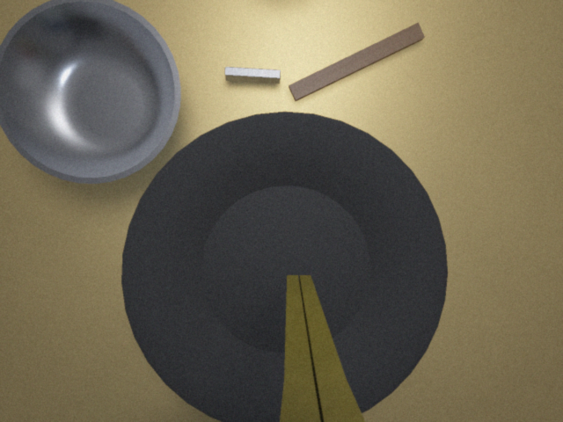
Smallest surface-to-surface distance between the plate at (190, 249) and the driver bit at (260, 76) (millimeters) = 25 millimetres
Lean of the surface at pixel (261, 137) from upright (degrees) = 71°
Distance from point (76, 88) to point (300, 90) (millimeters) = 127 millimetres
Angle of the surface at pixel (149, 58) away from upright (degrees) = 46°
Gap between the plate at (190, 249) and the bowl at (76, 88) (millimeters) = 6 millimetres
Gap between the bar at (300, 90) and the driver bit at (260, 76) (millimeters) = 5 millimetres
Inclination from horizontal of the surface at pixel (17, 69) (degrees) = 58°
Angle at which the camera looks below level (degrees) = 87°
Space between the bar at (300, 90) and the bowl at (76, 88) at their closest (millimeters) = 60 millimetres
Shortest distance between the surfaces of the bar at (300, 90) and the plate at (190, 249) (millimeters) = 19 millimetres
